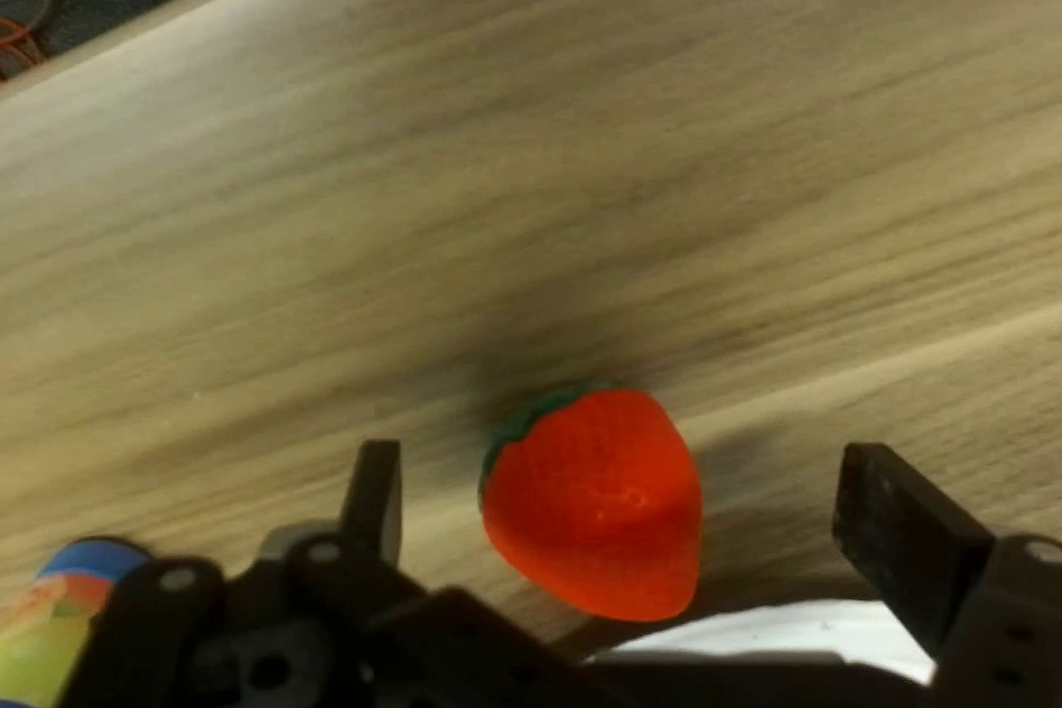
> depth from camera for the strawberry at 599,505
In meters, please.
Approx. 0.153 meters.
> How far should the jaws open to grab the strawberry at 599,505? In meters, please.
Approx. 0.044 meters.
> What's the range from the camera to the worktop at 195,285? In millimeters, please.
Approx. 178 millimeters.
